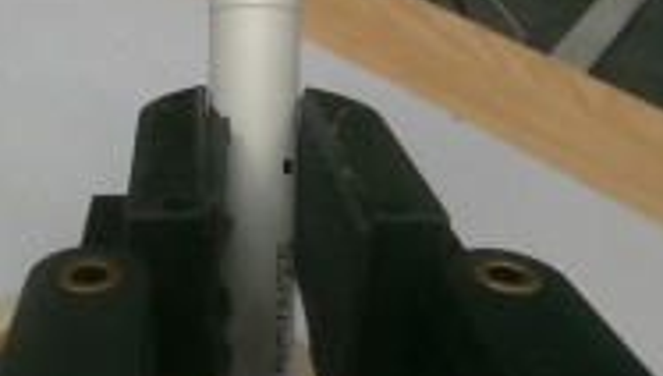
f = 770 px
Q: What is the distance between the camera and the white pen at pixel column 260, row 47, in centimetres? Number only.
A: 9.5
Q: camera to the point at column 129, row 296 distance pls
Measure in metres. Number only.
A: 0.067
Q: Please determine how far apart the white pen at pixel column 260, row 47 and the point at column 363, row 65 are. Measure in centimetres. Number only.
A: 28.0
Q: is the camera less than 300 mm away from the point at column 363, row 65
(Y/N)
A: N
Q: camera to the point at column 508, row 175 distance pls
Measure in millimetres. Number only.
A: 312
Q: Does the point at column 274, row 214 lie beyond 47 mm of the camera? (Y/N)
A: Y
